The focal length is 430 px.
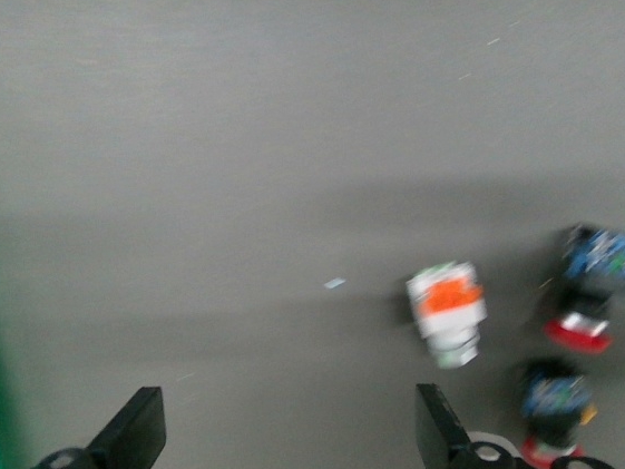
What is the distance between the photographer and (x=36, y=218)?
0.29 metres

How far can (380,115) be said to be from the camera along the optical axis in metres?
0.27

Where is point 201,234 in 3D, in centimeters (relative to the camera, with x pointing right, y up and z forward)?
(-7.4, 0.0, 29.0)

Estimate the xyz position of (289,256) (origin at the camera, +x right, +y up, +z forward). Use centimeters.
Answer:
(-1.6, -1.5, 29.3)

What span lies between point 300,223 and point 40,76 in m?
0.18

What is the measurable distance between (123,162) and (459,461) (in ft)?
0.84

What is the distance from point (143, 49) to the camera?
0.856 ft

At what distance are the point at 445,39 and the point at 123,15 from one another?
0.19m

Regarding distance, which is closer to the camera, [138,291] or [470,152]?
[470,152]

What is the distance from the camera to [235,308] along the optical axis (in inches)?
11.95

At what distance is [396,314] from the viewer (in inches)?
11.89

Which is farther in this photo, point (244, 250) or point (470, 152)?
point (244, 250)

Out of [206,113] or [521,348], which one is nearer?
[206,113]

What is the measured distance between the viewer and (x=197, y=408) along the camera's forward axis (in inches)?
12.85

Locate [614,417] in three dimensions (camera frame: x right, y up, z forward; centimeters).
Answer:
(23.2, -14.1, 32.1)

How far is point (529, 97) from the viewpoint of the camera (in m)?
0.26

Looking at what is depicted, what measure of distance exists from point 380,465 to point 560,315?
0.593 feet

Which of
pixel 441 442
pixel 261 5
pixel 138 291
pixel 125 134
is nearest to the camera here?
pixel 441 442

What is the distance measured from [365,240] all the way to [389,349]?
0.09m

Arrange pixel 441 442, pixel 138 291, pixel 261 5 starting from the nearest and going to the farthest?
pixel 441 442, pixel 261 5, pixel 138 291

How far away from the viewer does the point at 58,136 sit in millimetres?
275

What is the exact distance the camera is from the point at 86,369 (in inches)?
12.56

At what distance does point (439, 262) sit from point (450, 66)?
0.406 feet
